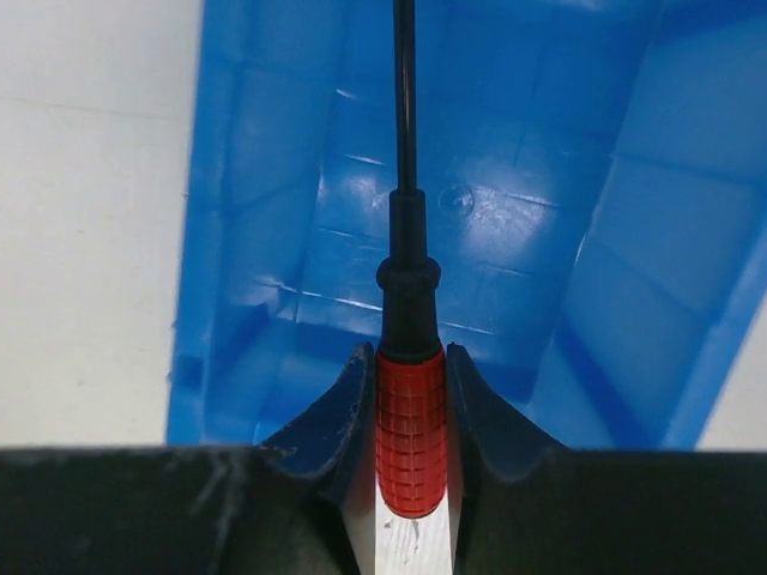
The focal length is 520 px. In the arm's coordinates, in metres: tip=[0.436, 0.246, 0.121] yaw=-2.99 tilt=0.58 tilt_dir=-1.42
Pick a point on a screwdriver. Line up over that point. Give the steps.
Screwdriver: pixel (410, 350)
Spot straight below the gripper: (415, 354)
Offset right in the picture: about -0.001 m
Offset up in the picture: about 0.009 m
Picture right, in the arm's axes = (cos(yaw), sin(yaw)) = (cos(-2.99), sin(-2.99)) = (-0.989, -0.151)
Picture up, in the arm's axes = (-sin(yaw), cos(yaw)) = (0.151, -0.989)
Move = offset right * picture right + offset up * picture up = -0.001 * (-0.989, -0.151) + 0.009 * (0.151, -0.989) = (0.002, -0.009) m
New position = tip + move = (0.436, 0.246) + (0.002, -0.009) = (0.438, 0.237) m
Distance to move = sqrt(0.002^2 + (-0.009)^2) = 0.009 m
Lined up before moving (within 0.02 m)? 0.009 < 0.02, so yes
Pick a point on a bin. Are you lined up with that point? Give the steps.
Bin: pixel (633, 120)
Spot straight below the gripper: (415, 354)
Offset right in the picture: about 0.091 m
Offset up in the picture: about 0.065 m
Picture right, in the arm's axes = (cos(yaw), sin(yaw)) = (cos(-2.99), sin(-2.99)) = (-0.989, -0.151)
Picture up, in the arm's axes = (-sin(yaw), cos(yaw)) = (0.151, -0.989)
Move = offset right * picture right + offset up * picture up = 0.091 * (-0.989, -0.151) + 0.065 * (0.151, -0.989) = (-0.080, -0.078) m
New position = tip + move = (0.436, 0.246) + (-0.080, -0.078) = (0.356, 0.168) m
Distance to move = sqrt((-0.080)^2 + (-0.078)^2) = 0.112 m
Lined up (within 0.02 m)? 0.112 >= 0.02, so no
